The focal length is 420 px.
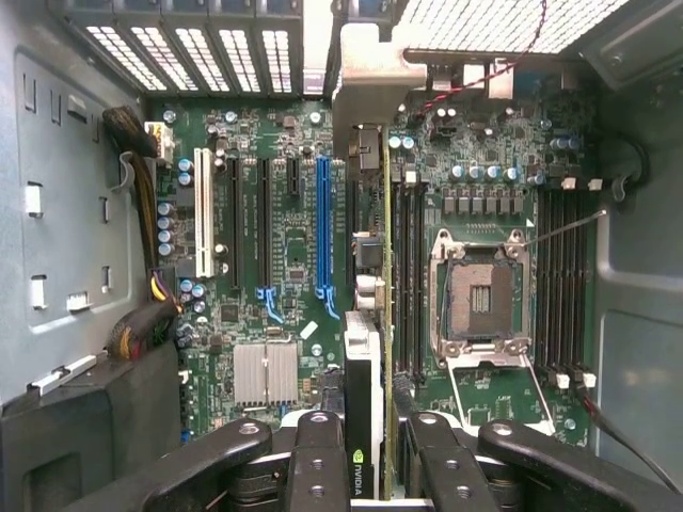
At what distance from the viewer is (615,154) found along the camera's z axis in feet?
0.981

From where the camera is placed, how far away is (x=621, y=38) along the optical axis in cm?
23.2

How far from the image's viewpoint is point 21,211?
0.164m

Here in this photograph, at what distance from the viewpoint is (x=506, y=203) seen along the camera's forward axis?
0.303 metres

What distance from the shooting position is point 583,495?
0.264 feet

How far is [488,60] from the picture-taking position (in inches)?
10.81

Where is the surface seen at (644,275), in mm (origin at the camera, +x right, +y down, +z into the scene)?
(203, 10, 278)

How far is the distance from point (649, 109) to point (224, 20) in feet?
0.869

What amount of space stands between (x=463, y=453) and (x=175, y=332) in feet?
0.794

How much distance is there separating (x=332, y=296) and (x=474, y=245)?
0.356ft

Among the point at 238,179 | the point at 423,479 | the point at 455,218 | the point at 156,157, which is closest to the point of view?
the point at 423,479

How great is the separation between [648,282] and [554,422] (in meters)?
0.127

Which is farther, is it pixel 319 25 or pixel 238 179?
pixel 238 179

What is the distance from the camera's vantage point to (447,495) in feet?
0.238

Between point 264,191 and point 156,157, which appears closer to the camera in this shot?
point 156,157

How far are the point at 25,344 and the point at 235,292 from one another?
0.143 meters

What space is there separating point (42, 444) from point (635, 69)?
34.7 centimetres

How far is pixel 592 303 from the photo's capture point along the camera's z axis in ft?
1.045

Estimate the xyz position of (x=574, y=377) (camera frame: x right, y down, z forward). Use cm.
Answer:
(16.9, 8.4, 30.1)

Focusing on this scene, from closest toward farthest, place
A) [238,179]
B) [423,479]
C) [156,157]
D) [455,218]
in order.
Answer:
[423,479] < [156,157] < [238,179] < [455,218]

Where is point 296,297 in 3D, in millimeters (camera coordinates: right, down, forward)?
(-32, 26, 300)

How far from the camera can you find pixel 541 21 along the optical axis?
209 mm

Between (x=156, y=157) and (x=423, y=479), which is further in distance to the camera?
(x=156, y=157)
